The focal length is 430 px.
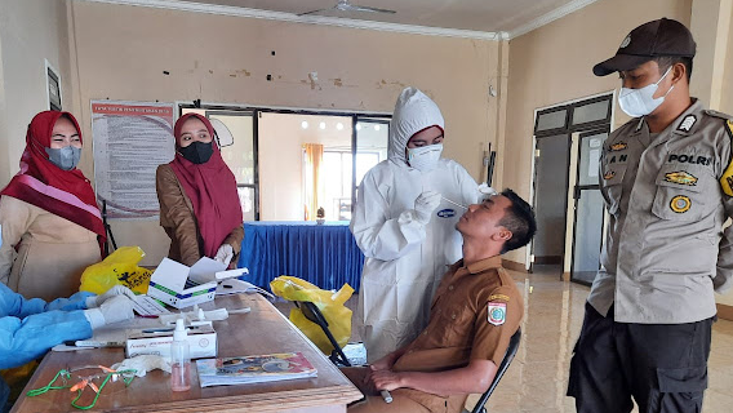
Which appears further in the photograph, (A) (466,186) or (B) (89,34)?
(B) (89,34)

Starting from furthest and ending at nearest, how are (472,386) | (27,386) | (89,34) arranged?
1. (89,34)
2. (472,386)
3. (27,386)

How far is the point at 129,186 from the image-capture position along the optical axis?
5.26 meters

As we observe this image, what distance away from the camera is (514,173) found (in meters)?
6.50

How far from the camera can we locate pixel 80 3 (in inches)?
192

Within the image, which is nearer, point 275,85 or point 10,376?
point 10,376

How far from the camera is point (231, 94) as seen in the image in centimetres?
553

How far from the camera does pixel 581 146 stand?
5454 mm

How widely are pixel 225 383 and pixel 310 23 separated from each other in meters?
5.64

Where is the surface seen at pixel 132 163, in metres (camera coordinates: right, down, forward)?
(-2.95, -0.55, 5.22)

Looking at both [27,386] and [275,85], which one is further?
[275,85]

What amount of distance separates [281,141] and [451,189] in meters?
8.01

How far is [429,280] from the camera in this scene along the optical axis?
1668 mm

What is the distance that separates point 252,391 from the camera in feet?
3.00

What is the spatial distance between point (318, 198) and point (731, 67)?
23.4 feet

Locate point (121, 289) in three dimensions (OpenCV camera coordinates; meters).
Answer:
(-0.83, 0.28, 1.42)

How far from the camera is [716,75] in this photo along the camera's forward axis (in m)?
3.94

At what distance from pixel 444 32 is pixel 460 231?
5603mm

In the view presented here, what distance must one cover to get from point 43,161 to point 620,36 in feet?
18.0

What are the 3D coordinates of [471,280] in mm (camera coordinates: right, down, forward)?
(350, 247, 1442)

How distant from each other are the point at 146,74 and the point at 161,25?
65cm

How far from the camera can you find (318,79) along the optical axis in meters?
5.87

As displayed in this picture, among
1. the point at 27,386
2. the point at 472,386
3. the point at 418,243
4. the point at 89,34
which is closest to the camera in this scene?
the point at 27,386
